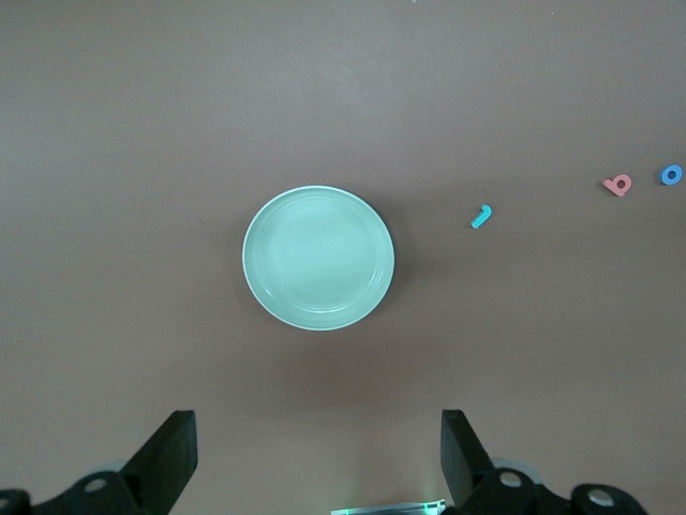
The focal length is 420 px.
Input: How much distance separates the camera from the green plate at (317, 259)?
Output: approx. 22.1 inches
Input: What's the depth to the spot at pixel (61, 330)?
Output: approx. 23.8 inches
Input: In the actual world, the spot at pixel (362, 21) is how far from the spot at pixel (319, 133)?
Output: approx. 5.4 inches
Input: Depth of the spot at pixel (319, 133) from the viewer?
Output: approx. 20.4 inches
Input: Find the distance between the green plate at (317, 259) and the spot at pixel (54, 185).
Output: approx. 14.2 inches
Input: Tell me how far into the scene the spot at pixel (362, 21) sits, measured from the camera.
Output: approx. 19.0 inches
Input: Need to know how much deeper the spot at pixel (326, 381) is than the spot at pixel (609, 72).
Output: approx. 5.1 inches
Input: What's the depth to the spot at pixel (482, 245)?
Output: approx. 22.0 inches
